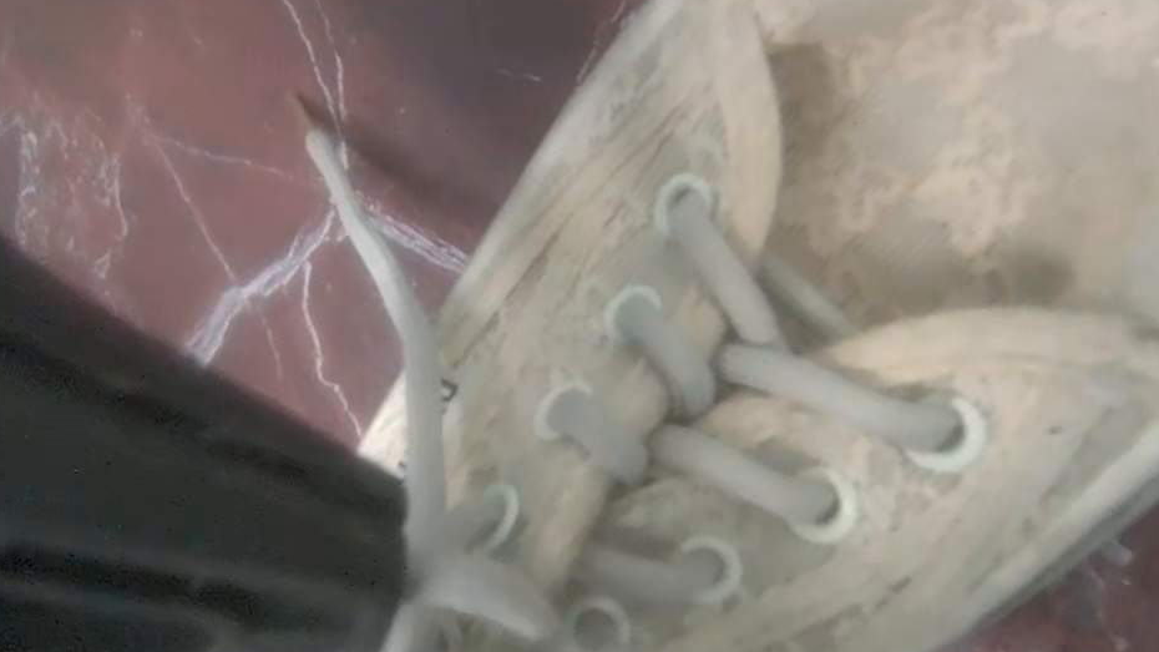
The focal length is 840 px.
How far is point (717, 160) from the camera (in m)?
0.11
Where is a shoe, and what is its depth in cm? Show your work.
Pixel: (1059, 102)
Endpoints: (564, 113), (939, 648)
Apparent size = √((939 − 564)² + (648 − 113)²) = 653 px
True size ≈ 8.4 cm
Depth = focal length × true size ÷ apparent size = 840 × 8.4 ÷ 653 = 10.8 cm
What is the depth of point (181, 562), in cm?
6.2
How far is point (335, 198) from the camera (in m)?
0.21
